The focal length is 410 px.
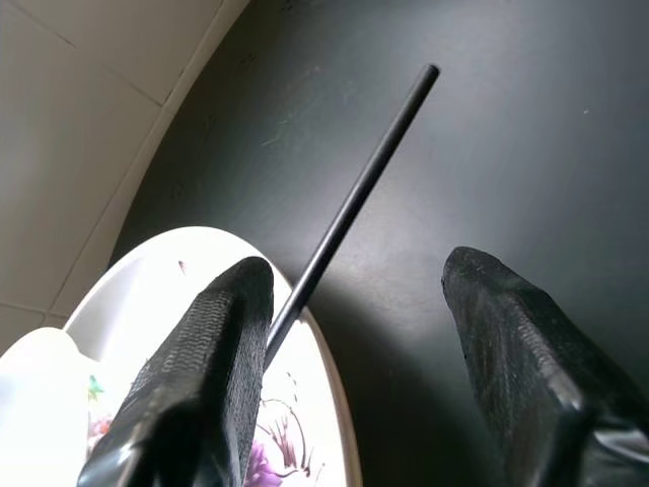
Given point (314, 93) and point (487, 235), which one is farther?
point (314, 93)

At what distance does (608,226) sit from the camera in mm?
114

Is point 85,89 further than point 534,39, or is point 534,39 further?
point 85,89

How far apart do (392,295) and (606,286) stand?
0.07 metres

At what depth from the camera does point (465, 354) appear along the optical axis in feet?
0.31

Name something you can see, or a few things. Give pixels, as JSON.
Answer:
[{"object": "black chopstick", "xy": [350, 209]}]

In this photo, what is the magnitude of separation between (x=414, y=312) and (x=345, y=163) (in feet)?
0.29

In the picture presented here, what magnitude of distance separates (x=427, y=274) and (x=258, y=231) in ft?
0.35

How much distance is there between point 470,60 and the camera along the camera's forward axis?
17.6 cm

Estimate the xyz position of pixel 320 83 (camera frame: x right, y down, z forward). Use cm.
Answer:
(-0.2, -9.1, 24.2)

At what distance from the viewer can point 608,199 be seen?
11.7 centimetres

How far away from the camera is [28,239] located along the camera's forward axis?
316 millimetres

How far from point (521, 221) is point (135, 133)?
0.32 m

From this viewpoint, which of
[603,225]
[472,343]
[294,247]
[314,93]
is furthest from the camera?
[314,93]

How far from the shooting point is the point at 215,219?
0.838 feet

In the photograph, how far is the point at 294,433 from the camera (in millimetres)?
138

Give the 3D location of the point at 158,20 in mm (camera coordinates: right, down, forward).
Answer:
(-137, -180, 337)

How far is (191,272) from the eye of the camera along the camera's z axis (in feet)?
0.68
